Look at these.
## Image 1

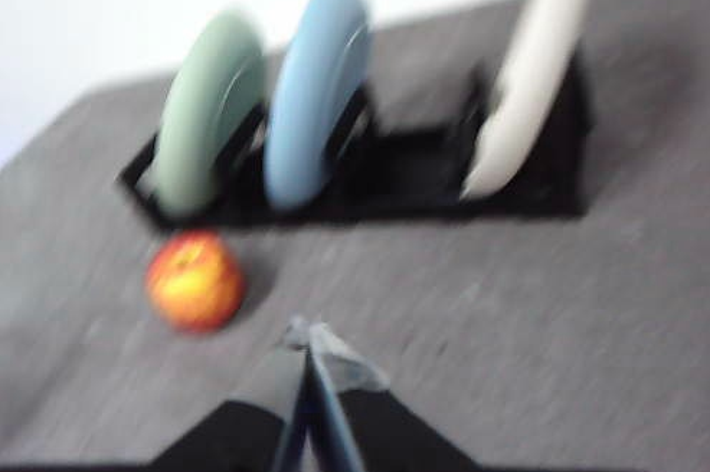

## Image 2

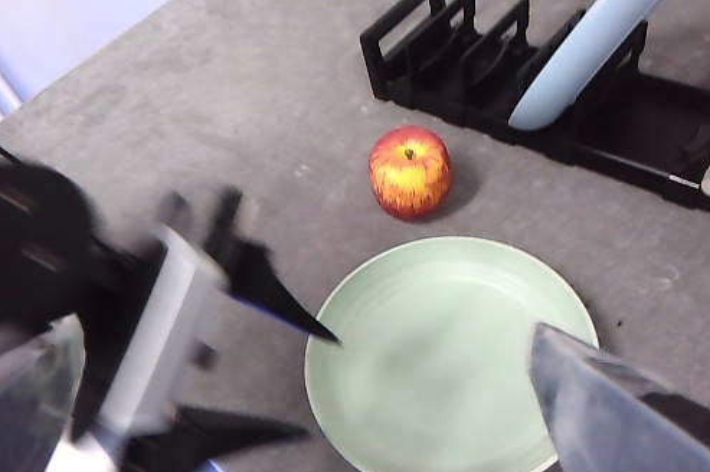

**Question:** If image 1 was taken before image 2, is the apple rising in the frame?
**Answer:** yes

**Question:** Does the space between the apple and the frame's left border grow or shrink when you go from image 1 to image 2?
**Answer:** grow

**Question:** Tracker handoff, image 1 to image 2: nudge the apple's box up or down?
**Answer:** up

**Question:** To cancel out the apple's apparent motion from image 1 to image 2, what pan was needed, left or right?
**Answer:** right

